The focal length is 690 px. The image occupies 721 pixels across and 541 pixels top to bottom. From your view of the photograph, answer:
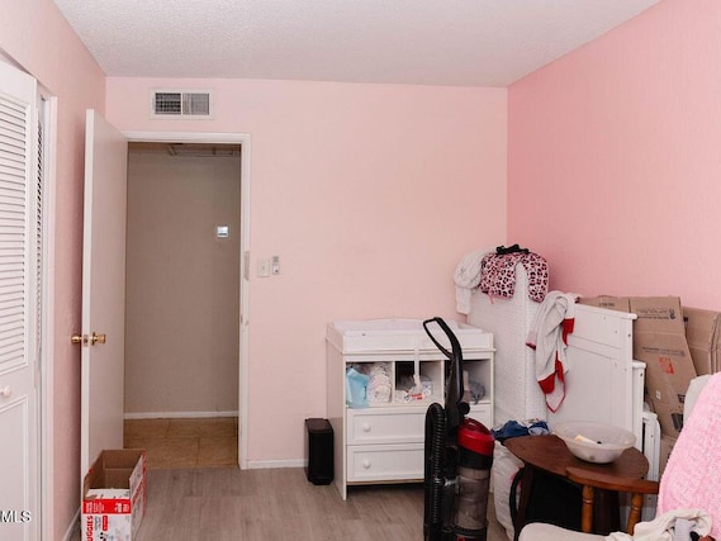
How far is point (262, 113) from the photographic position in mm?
4275

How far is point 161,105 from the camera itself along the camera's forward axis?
4182 mm

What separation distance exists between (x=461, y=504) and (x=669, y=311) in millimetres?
1185

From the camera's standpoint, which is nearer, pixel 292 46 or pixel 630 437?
pixel 630 437

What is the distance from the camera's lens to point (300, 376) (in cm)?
434

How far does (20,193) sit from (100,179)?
89 cm

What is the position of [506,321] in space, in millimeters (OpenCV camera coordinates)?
(812, 283, 3861)

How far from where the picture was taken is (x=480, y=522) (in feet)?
9.81

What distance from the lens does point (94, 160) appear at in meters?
3.21

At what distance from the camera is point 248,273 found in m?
4.27

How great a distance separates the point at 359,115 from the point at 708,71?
2.18m

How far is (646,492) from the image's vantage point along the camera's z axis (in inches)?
93.6

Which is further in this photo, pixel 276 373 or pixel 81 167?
pixel 276 373

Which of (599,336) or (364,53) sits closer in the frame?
(599,336)

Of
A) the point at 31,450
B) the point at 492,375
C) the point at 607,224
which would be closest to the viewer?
the point at 31,450

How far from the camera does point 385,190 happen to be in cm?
440

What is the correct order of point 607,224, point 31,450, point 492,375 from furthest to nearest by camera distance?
point 492,375
point 607,224
point 31,450

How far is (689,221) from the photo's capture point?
9.11ft

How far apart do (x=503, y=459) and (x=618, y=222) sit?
49.7 inches

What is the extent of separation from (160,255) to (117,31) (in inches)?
100

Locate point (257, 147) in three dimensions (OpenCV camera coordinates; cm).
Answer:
(-64, -76, 427)

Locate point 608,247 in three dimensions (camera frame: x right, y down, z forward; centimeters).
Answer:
(119, -11, 333)

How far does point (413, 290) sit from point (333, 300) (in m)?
0.52
